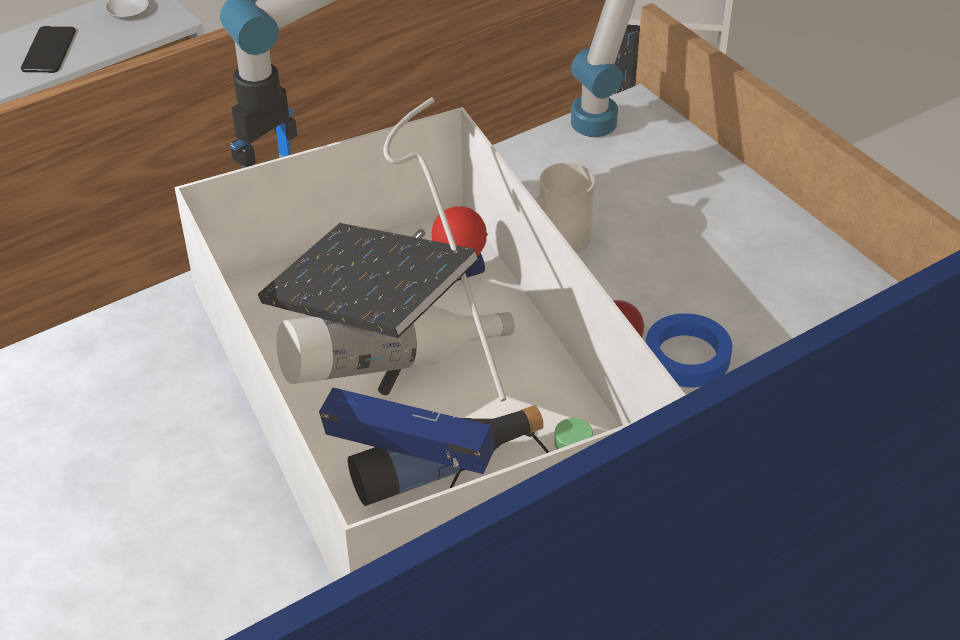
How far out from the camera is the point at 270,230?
6.393 feet

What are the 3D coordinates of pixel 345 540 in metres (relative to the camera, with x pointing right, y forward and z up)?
(-0.135, 1.465, -0.222)

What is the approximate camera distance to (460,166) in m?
2.02

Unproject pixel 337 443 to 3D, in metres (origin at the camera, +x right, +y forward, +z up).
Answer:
(-0.171, 1.752, -0.149)

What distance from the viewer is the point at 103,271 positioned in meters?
2.06

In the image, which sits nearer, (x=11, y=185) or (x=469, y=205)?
(x=11, y=185)

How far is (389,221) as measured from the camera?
6.662ft

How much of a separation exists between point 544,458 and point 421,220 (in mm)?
623

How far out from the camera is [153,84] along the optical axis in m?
1.92

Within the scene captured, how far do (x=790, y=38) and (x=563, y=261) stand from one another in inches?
97.95

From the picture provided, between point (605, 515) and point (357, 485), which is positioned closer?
point (605, 515)

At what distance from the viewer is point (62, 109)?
1865 mm

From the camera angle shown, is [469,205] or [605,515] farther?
[469,205]

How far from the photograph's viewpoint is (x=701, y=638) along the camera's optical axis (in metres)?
1.36

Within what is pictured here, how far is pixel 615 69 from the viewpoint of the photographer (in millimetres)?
2120

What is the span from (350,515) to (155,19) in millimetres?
1679

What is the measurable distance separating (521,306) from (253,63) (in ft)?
1.52

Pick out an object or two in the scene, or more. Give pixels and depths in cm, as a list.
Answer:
- box (408, 430): 162.0 cm
